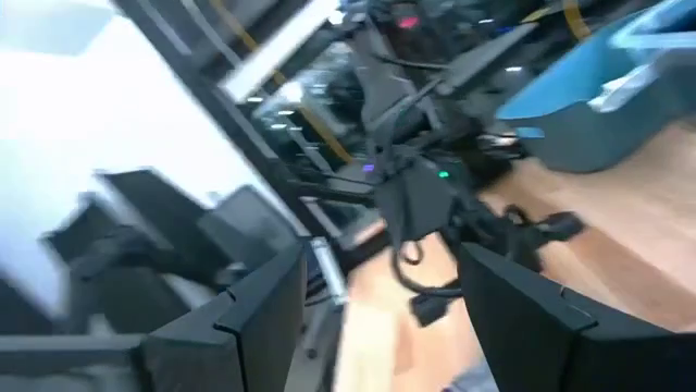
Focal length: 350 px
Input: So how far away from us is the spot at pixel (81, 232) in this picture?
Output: 246.5 centimetres
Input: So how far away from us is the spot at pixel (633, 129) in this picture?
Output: 48.2 centimetres
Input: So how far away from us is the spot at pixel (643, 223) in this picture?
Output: 38.6 centimetres
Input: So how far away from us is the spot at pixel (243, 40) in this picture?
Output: 353.8 centimetres
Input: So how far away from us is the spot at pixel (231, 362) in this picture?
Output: 5.4 centimetres
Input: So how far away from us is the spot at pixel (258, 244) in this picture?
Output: 286.9 centimetres
